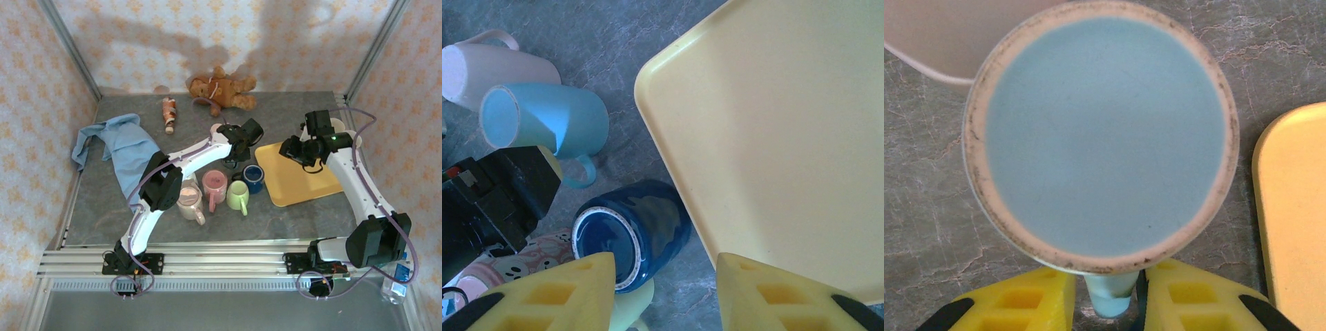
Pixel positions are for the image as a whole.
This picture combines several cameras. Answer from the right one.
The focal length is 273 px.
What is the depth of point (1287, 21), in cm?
16.2
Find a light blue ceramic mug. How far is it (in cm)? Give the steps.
Pixel: (1102, 132)
Opposite edges: (999, 41), (1199, 232)
Span in the image = √((1199 - 999)² + (232 - 41)²) = 277 px
True span ≈ 5.6 cm
Distance = focal length · true span / span in the image = 273 · 5.6 / 277 = 5.5 cm
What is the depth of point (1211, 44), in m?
0.16
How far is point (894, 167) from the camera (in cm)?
15.4
